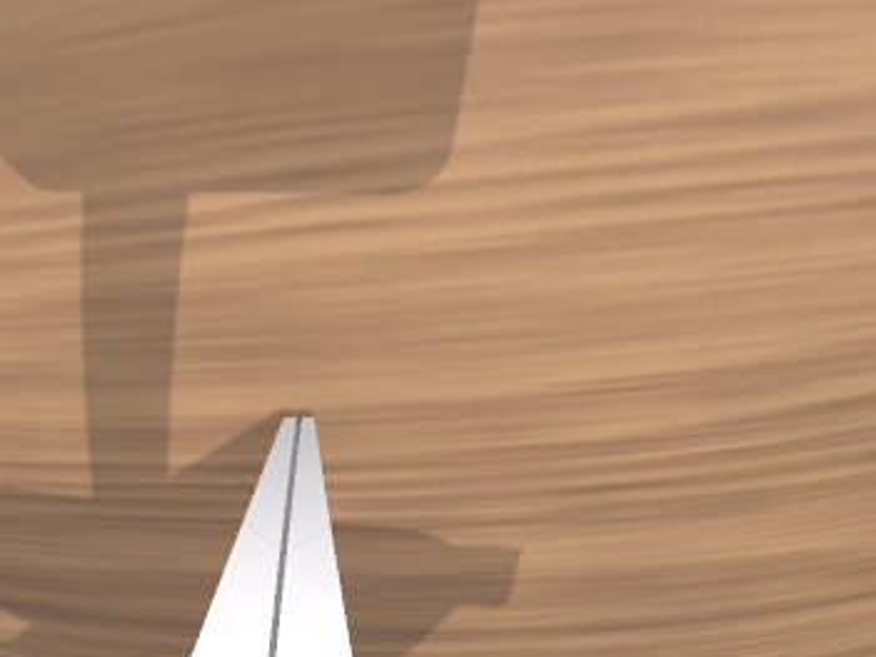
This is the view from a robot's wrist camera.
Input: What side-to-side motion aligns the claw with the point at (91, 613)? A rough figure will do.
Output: The left-right offset of the point at (91, 613) with respect to the end effector is 6 cm left.
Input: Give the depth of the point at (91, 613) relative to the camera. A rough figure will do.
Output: The distance from the camera to the point at (91, 613) is 19 cm.
